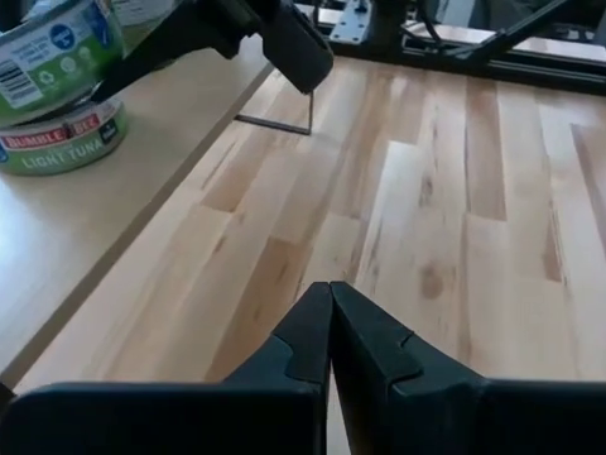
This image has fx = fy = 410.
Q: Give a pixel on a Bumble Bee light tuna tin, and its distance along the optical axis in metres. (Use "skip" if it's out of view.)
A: (47, 133), 0.203 metres
